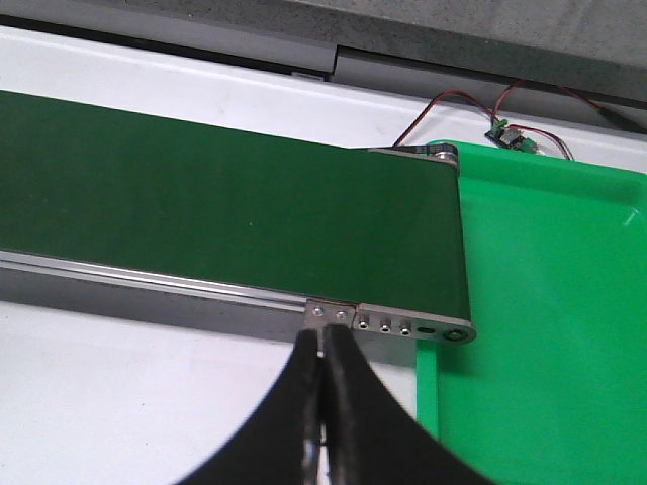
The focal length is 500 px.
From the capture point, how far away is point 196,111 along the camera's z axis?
0.519 meters

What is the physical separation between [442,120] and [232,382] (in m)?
0.372

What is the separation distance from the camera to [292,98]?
55.4 centimetres

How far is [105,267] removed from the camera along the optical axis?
1.044ft

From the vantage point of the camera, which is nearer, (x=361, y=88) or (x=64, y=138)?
(x=64, y=138)

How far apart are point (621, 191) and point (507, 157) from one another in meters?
0.120

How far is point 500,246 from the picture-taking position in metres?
0.453

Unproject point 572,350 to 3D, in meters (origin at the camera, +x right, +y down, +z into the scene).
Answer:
(0.197, 0.093, 0.393)

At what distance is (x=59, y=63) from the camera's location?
538mm

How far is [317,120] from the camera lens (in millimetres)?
536

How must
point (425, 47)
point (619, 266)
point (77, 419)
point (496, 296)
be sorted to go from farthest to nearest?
point (425, 47) > point (619, 266) > point (496, 296) > point (77, 419)

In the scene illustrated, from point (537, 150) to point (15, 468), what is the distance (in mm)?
532

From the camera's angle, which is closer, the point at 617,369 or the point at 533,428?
the point at 533,428

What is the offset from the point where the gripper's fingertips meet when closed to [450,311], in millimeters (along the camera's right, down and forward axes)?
(82, 21, 210)

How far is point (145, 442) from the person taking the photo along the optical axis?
31.8 centimetres

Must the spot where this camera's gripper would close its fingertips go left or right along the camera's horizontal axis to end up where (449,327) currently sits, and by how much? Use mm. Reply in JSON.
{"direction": "right", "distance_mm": 81}

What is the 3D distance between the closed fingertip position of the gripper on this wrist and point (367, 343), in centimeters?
27.1

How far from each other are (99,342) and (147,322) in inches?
1.32

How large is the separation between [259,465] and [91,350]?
32.9 centimetres

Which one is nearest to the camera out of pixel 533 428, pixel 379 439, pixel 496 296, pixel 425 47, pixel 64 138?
pixel 379 439

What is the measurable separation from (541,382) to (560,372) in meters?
0.020

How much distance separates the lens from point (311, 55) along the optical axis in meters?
0.565

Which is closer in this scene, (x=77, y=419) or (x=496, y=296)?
(x=77, y=419)

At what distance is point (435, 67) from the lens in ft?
1.840

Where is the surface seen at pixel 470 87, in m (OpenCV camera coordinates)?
(0.171, -0.163, 0.570)

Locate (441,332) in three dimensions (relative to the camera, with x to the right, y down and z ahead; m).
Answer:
(0.080, 0.067, 0.328)

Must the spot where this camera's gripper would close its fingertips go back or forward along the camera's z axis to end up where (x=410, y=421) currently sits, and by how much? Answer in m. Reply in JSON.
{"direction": "back", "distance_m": 0.041}
